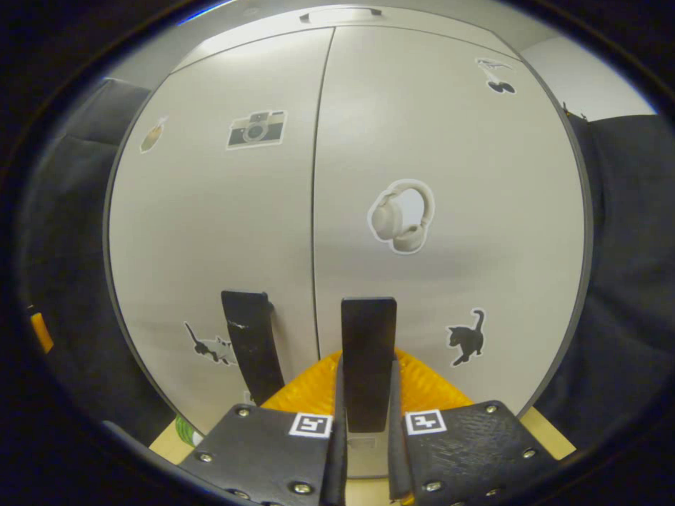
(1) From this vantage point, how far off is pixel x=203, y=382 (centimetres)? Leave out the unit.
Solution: 17.2
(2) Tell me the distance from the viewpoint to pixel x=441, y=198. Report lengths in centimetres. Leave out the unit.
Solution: 14.1
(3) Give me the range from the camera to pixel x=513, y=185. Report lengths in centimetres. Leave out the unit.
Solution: 13.5
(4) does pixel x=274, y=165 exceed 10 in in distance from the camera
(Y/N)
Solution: N
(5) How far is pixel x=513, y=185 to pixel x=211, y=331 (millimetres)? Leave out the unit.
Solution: 280
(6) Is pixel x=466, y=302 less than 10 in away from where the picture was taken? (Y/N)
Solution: Y
